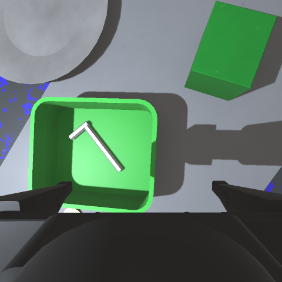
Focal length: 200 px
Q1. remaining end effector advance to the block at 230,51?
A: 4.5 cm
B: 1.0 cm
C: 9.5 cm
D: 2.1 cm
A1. A

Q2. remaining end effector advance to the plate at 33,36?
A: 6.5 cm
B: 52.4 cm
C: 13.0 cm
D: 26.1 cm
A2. C

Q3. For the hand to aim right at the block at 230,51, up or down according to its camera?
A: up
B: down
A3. A

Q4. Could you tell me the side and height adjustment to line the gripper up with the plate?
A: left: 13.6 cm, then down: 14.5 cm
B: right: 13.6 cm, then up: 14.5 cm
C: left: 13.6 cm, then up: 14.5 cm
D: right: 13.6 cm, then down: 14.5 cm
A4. C

